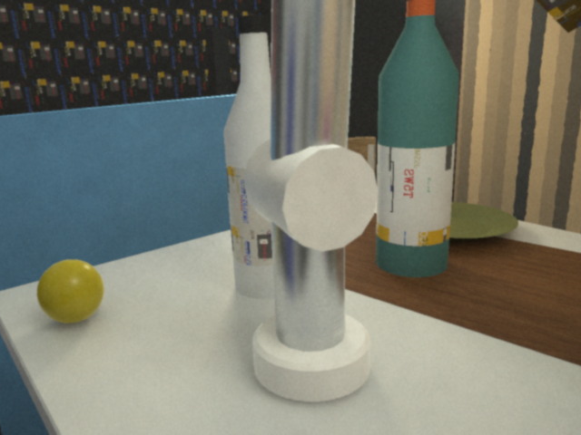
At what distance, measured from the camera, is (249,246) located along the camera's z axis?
55.9 cm

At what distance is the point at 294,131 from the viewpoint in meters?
0.36

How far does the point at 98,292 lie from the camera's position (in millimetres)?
522

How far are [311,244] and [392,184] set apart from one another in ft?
0.86

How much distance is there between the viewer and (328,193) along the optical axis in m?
0.36

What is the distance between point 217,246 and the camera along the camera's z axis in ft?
2.44

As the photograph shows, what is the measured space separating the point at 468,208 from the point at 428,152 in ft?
0.97

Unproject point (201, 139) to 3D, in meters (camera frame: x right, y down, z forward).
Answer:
(-0.163, -0.144, 0.930)

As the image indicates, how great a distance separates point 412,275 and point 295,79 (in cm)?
34.6

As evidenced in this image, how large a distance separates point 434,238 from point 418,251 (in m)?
0.02

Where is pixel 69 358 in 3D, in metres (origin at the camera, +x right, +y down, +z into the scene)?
(-0.206, 0.132, 0.467)

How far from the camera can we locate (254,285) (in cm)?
57.1

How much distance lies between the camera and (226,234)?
0.80 metres

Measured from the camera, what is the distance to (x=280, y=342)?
0.42m

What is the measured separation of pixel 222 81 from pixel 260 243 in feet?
4.84

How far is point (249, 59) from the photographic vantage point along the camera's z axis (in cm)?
52.0

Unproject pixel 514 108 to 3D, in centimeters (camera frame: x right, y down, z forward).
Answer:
(45.5, -22.3, 105.8)
